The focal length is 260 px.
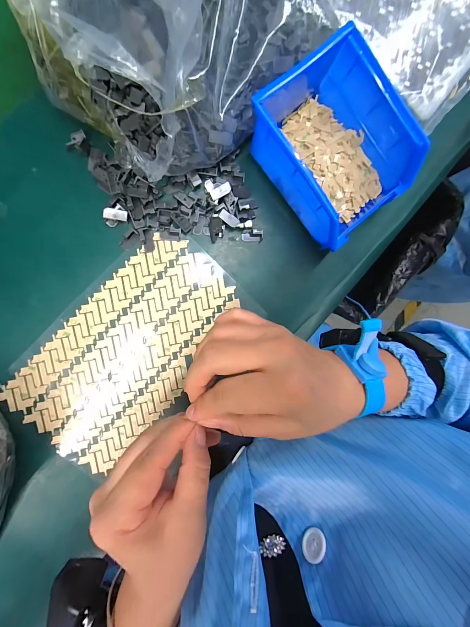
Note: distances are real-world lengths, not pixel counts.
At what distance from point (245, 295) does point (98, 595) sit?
26.7 centimetres

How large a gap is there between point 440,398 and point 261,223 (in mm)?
225

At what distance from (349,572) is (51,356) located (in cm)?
29.0

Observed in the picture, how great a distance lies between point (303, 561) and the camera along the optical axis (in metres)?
0.18

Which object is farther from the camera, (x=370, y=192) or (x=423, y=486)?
(x=370, y=192)

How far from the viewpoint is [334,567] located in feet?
0.54

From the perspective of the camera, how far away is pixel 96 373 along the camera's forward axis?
0.26 m

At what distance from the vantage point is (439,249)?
465mm

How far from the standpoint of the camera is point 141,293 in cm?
26.3

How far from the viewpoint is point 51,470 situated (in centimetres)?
26.3

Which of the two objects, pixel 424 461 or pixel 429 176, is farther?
pixel 429 176

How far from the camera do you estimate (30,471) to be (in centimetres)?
25.9

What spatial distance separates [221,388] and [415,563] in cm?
14.5

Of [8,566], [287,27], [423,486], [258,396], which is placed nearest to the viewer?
[258,396]

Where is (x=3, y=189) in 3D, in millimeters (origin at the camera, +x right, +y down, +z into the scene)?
(-215, -115, 242)

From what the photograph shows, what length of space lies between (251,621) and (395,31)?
0.50 meters

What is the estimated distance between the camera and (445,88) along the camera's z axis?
28.2cm

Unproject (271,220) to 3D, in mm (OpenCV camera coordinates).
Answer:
(39, -100, 278)

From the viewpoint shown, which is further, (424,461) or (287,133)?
(287,133)

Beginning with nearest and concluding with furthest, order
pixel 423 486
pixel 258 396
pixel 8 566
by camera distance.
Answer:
pixel 258 396 < pixel 423 486 < pixel 8 566

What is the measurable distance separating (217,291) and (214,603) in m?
0.23

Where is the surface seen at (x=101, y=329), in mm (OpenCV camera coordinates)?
(-132, 16, 258)

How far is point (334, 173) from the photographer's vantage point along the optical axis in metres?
0.26
